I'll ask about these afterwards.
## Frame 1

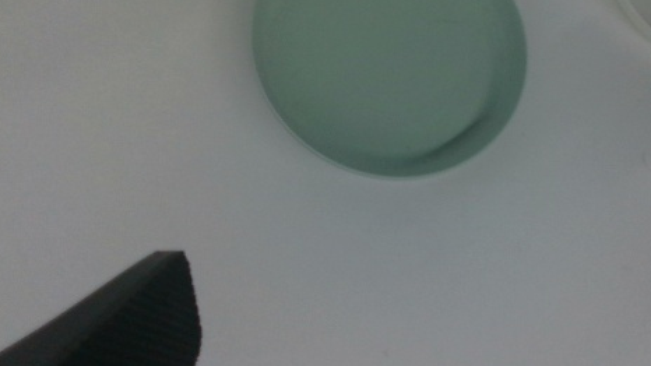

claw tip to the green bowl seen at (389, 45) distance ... 0.338 m.
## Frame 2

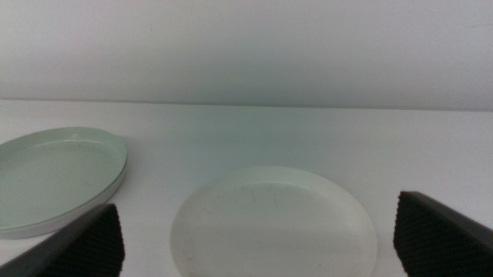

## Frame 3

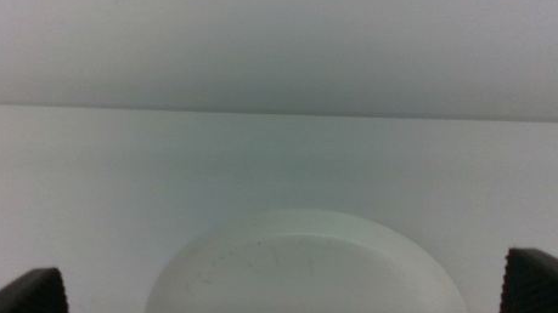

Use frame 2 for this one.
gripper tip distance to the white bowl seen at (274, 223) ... 0.239 m.
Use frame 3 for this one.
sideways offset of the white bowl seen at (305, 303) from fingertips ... 0.017 m right.
